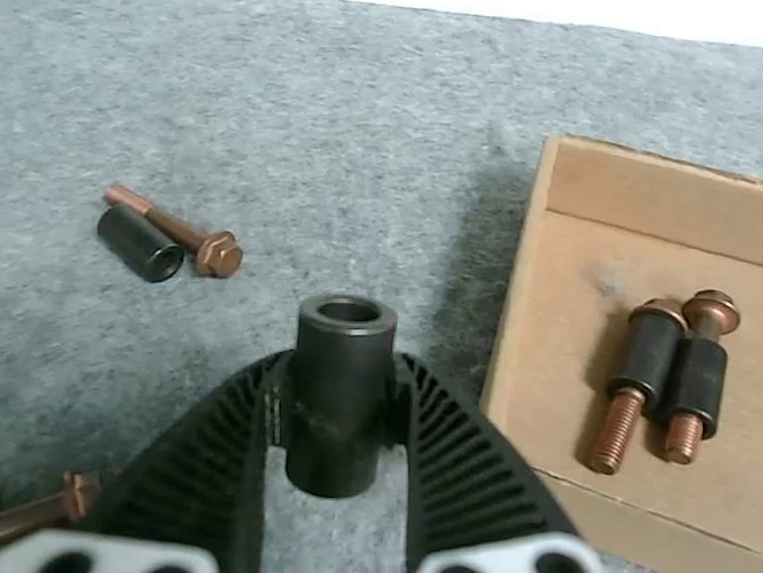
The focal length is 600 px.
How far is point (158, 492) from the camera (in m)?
0.083
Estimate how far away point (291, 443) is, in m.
0.122
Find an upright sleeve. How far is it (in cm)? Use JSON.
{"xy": [343, 339], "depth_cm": 11.4}
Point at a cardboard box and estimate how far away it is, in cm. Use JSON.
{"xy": [597, 180], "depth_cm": 26.4}
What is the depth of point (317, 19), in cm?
39.9
